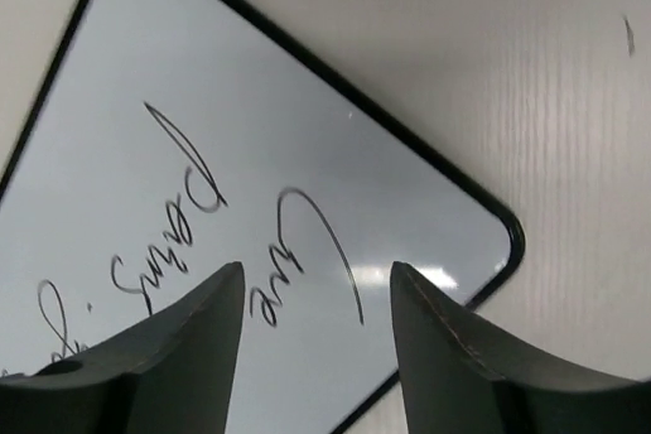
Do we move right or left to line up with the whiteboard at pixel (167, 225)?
left

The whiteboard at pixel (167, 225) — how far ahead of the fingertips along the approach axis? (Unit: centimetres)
6.3 cm

